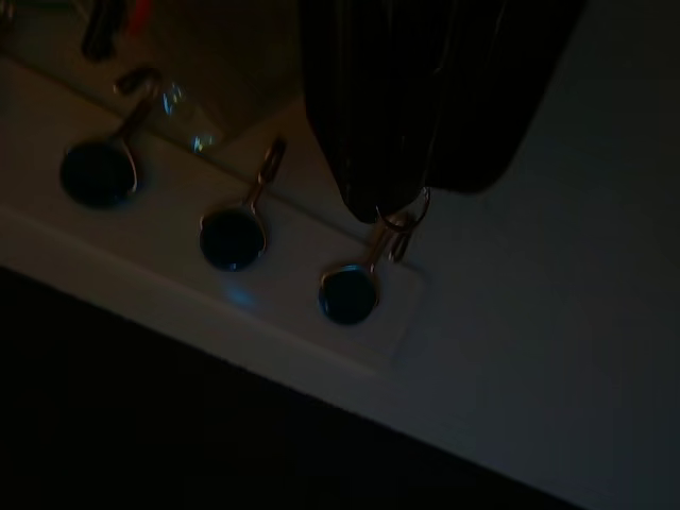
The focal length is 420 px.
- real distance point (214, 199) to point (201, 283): 0.04 m
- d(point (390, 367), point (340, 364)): 0.02 m
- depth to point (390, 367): 0.19 m
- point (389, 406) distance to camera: 0.20 m
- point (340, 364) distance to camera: 0.19 m
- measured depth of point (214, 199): 0.17 m
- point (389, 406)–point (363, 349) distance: 0.03 m
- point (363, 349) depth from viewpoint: 0.19 m
